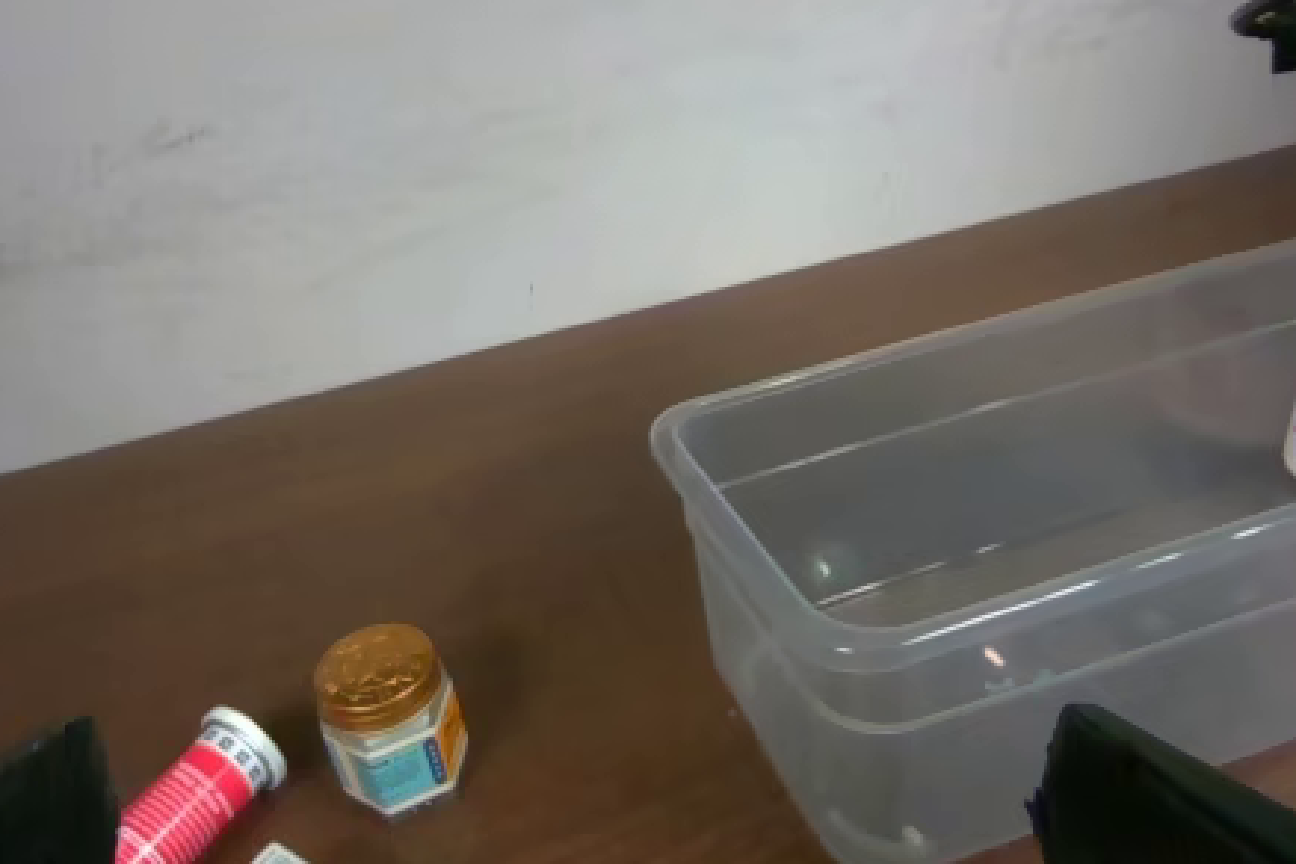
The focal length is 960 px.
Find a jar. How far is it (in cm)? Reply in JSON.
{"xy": [383, 684], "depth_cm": 29.6}
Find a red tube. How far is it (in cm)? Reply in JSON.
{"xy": [232, 764], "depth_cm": 30.8}
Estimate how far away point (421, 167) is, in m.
0.58
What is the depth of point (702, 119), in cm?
62.3
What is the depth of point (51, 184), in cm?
53.3
